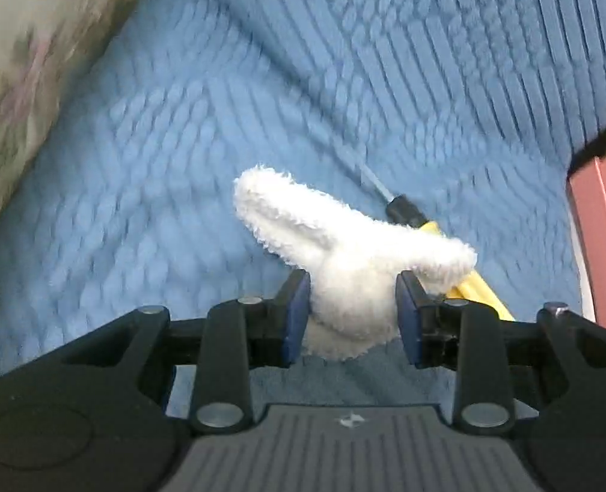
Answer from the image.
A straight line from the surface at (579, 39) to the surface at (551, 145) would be 9.4 cm long.
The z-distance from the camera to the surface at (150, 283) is 17.5 cm.
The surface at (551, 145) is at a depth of 30.3 cm.
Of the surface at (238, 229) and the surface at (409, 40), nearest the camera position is the surface at (238, 229).
